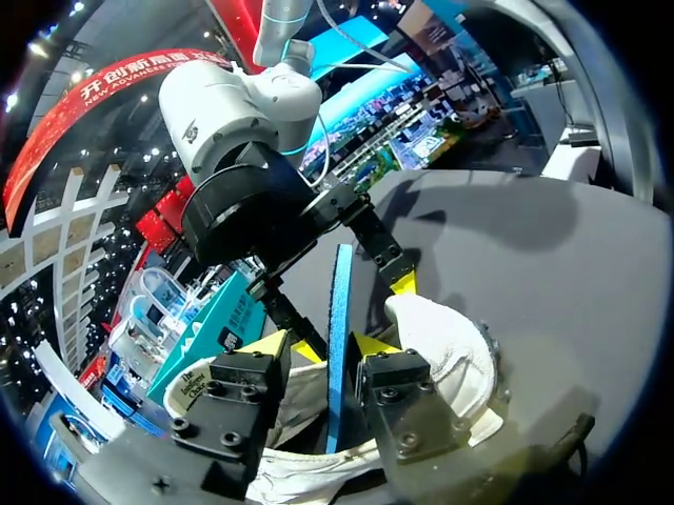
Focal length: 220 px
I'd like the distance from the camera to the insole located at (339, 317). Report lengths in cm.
10
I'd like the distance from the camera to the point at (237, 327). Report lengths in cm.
46
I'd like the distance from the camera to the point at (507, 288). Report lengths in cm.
16
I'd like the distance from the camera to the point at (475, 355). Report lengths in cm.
8
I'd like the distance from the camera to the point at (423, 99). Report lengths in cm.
207
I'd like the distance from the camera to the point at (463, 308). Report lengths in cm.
19
